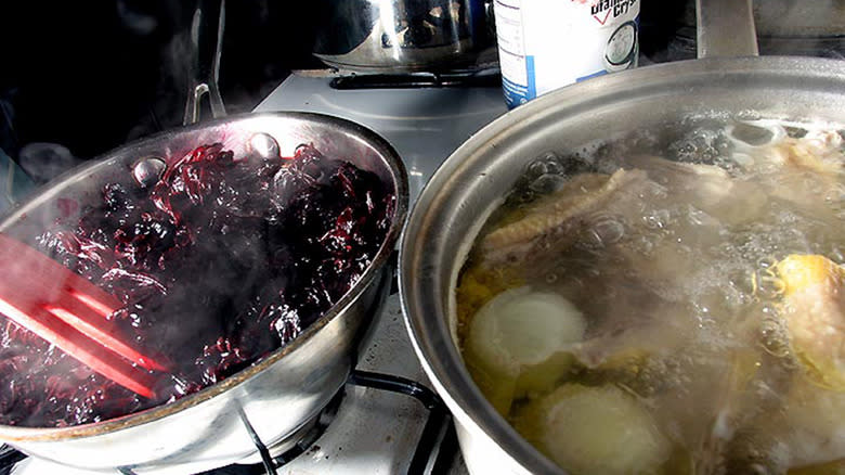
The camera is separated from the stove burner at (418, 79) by 67 cm.
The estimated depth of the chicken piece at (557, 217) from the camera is 43 cm.
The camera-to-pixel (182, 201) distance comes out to 48 cm.
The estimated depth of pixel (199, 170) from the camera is 49 cm.
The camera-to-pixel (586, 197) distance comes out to 43 cm.
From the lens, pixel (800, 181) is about 42 cm away.
